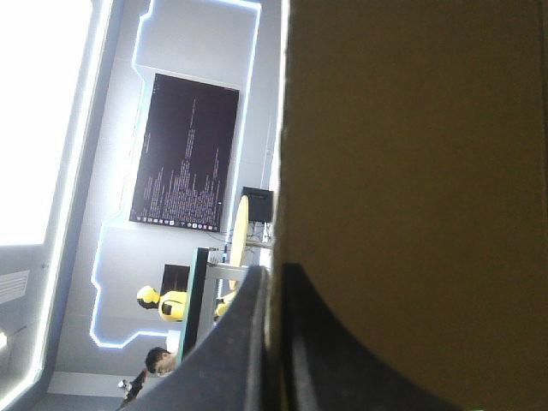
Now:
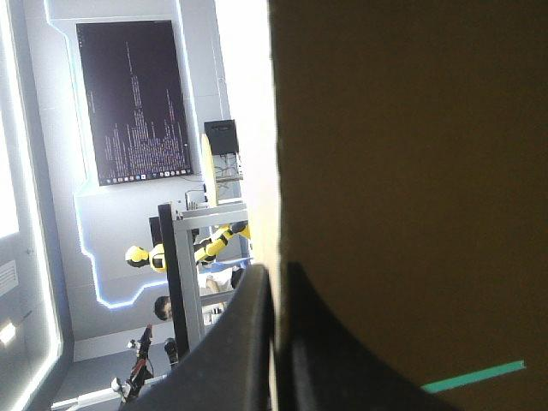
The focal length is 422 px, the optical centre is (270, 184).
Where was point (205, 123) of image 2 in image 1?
[244, 188]
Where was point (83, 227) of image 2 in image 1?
[101, 256]
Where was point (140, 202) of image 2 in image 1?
[161, 247]
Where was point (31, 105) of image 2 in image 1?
[93, 133]
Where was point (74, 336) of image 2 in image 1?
[55, 366]
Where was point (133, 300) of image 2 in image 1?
[123, 345]
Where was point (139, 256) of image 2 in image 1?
[150, 297]
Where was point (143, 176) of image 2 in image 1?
[171, 222]
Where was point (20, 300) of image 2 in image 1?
[20, 311]
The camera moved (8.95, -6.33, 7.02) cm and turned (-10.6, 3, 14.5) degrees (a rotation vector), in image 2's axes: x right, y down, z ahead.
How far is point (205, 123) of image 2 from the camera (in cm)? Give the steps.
Same point in image 1: (244, 188)
Lens distortion: small
Without the rotation = (244, 188) rotated by (10.6, -3, -14.5) degrees = (213, 119)
Shift in x = 213 - 205 = 8 px, too small to triangulate
Estimated depth ~ 559.5 cm
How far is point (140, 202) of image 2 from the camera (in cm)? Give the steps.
Same point in image 1: (161, 247)
Lens distortion: small
Without the rotation = (161, 247) rotated by (10.6, -3, -14.5) degrees = (149, 198)
Shift in x = 149 - 140 = 9 px, too small to triangulate
Estimated depth ~ 559.0 cm
